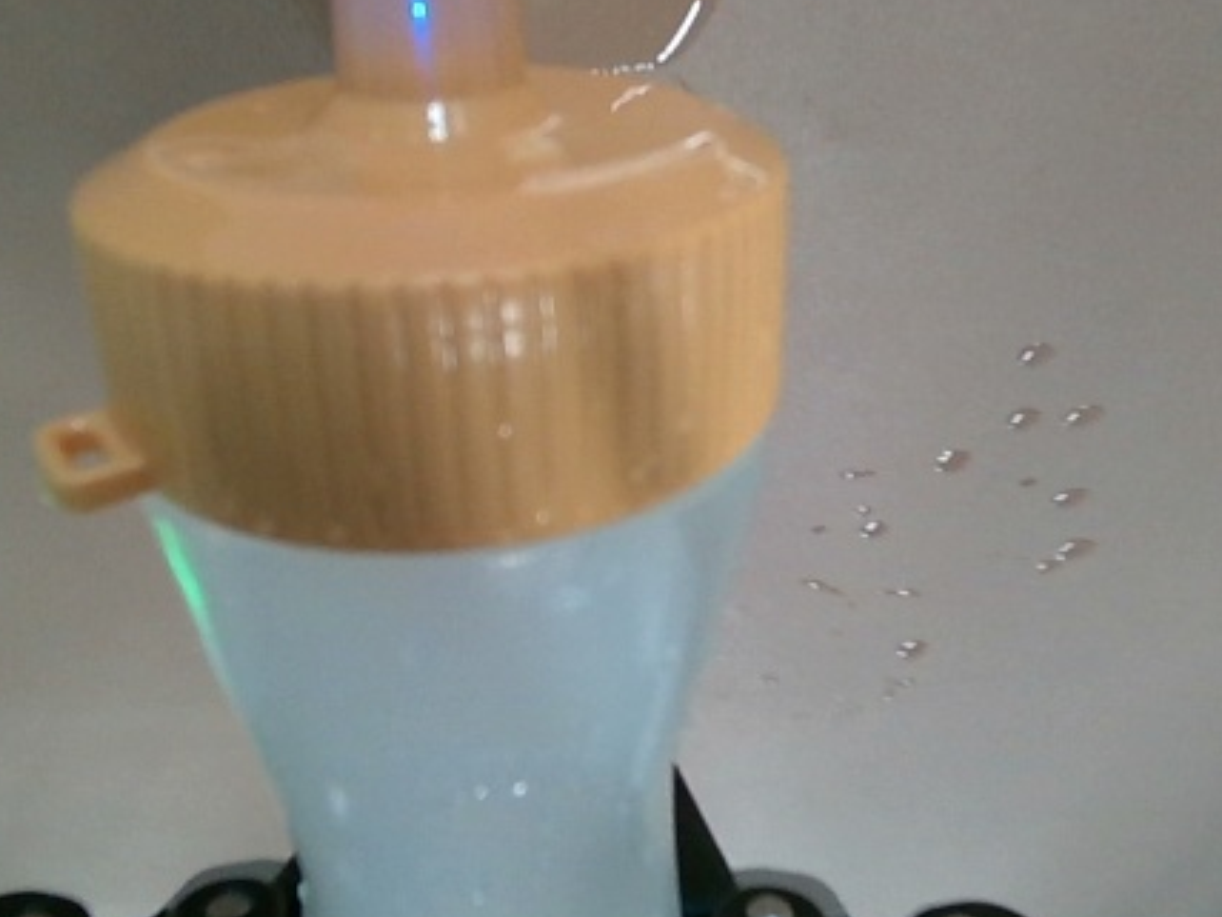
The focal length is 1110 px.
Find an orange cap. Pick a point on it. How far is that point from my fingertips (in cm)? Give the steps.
Where the fingertips would meet: at (530, 818), depth: about 16.4 cm
Orange cap: at (441, 295), depth: about 12.7 cm
Forward = object depth - fingertip depth = 12.7 - 16.4 = -3.7 cm
Right of the fingertips: about -0.8 cm
Down from the fingertips: about -7.4 cm
Total distance = sqrt(forward^2 + right^2 + down^2) = sqrt((-3.7)^2 + (-0.8)^2 + (-7.4)^2) = 8.3 cm
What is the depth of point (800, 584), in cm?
41.6
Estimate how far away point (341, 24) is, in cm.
23.1
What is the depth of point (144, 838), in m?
0.554
